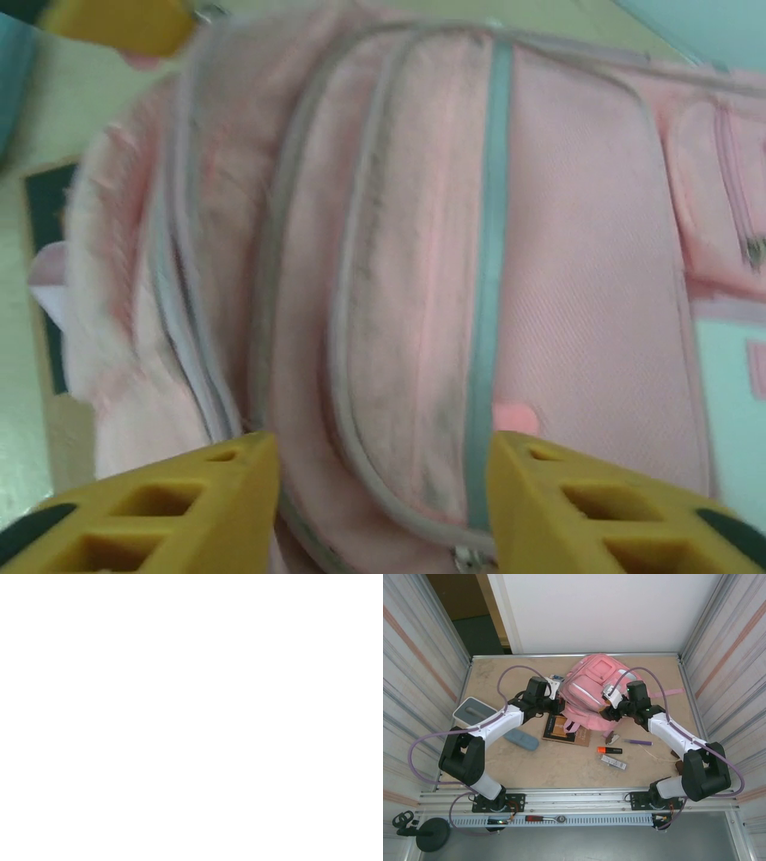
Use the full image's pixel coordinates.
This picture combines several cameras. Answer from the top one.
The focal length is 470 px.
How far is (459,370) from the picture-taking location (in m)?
0.166

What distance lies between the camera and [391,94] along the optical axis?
20.5cm

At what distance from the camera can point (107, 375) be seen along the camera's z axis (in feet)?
0.427

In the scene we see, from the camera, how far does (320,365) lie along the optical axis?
0.162m

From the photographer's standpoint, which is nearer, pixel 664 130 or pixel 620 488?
pixel 620 488

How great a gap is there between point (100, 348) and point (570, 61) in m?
0.253

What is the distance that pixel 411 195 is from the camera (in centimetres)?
18.9

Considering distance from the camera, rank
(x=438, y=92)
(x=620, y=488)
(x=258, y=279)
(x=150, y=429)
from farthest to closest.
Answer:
(x=438, y=92)
(x=258, y=279)
(x=150, y=429)
(x=620, y=488)

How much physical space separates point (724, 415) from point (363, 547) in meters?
0.152

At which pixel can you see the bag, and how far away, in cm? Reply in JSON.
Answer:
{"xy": [479, 275], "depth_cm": 18.0}

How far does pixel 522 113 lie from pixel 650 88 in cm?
9.3

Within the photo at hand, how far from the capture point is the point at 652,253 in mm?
212

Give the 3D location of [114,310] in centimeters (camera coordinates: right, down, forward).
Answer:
(-7.6, 0.7, 13.3)

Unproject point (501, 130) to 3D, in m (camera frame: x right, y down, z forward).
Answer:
(0.053, -0.068, 0.208)

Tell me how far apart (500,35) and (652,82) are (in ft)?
0.325

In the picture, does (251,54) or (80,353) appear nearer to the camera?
(80,353)

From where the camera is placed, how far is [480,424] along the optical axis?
0.160 m

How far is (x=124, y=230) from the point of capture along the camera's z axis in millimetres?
145
